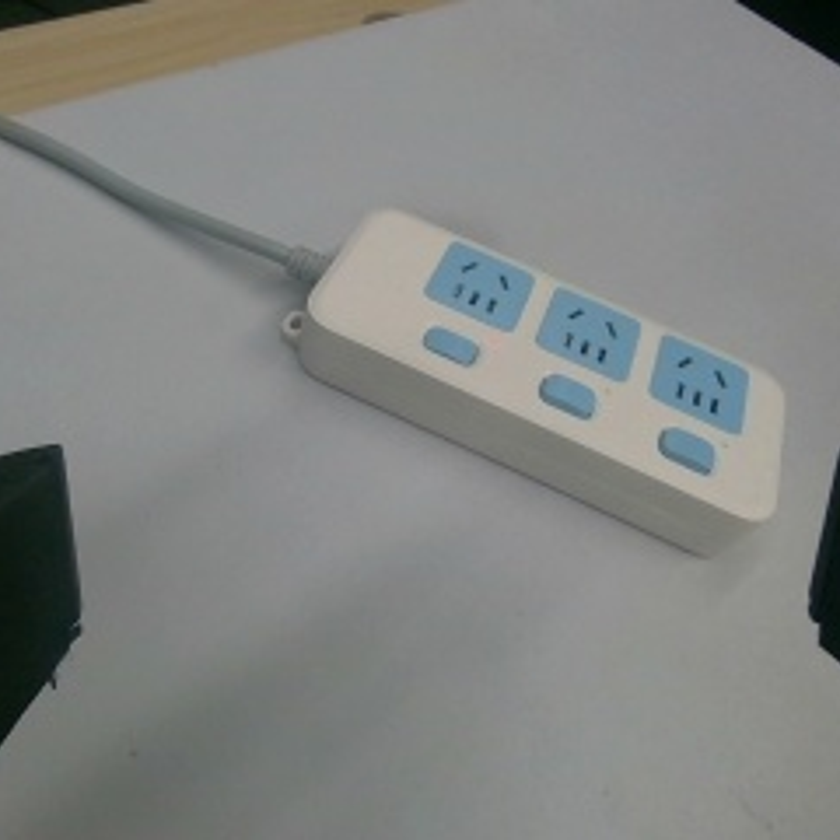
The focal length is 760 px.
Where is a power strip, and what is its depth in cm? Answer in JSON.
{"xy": [600, 400], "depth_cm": 25.2}
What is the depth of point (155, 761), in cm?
19.2
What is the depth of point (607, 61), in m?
0.449
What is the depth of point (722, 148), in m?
0.418
